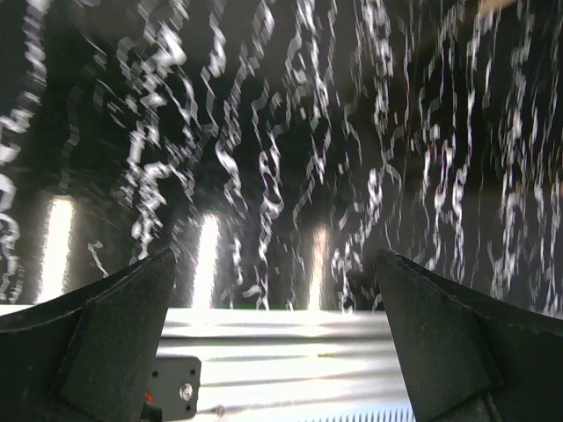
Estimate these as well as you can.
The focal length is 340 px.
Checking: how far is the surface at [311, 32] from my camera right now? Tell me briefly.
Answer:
That's 44.9 centimetres.
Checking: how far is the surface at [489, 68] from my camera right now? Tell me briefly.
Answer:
That's 58.8 centimetres.
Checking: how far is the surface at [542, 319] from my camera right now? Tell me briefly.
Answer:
That's 7.8 centimetres.
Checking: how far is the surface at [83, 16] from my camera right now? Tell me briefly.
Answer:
That's 34.4 centimetres.
